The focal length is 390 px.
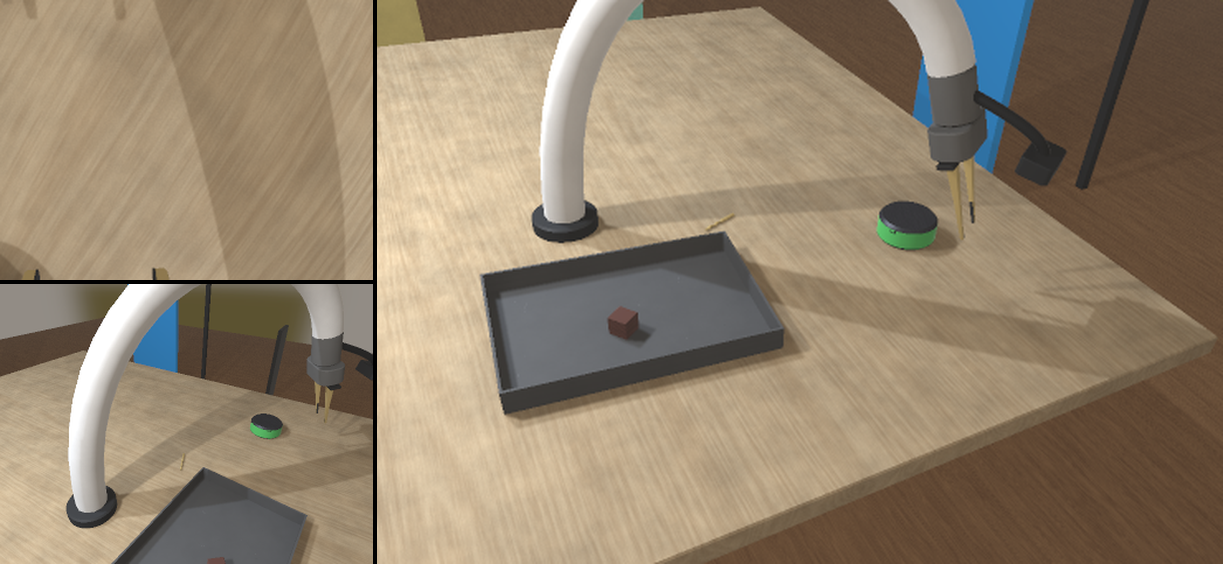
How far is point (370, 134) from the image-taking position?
0.707 feet

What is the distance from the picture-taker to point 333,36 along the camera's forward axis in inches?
7.99

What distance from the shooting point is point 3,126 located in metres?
0.190

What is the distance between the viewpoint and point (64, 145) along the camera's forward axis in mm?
196

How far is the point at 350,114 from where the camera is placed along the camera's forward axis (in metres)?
0.212
